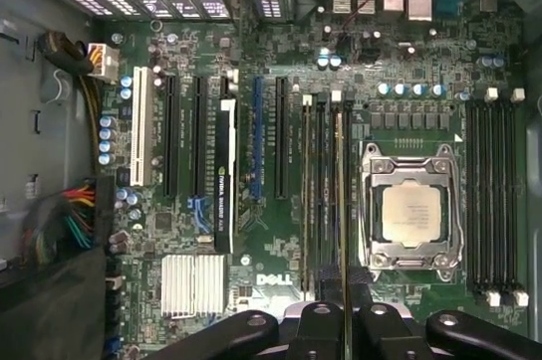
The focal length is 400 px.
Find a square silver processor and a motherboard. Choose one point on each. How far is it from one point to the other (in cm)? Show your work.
Square silver processor: pixel (410, 231), depth: about 28.7 cm
Motherboard: pixel (257, 141), depth: about 29.1 cm
Offset in the image plane: about 13.0 cm
Depth offset = 29.1 - 28.7 = 0.4 cm
Total distance = sqrt(offset in the image plane^2 + depth offset^2) = sqrt(13.0^2 + 0.4^2) = 13.0 cm
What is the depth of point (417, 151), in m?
0.297
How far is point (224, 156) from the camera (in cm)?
22.6
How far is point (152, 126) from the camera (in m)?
0.292
